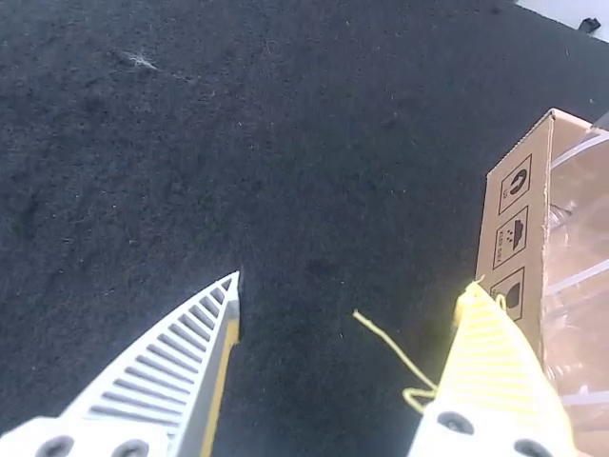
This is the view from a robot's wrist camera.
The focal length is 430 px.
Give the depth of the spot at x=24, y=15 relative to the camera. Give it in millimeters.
About 258 millimeters.

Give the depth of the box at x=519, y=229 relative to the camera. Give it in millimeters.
About 190 millimeters.

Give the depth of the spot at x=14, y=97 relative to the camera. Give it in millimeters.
About 224 millimeters.

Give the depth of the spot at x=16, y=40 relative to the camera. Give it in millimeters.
About 246 millimeters.

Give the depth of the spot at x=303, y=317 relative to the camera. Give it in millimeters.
About 187 millimeters.

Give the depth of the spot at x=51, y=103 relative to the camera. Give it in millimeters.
About 226 millimeters.

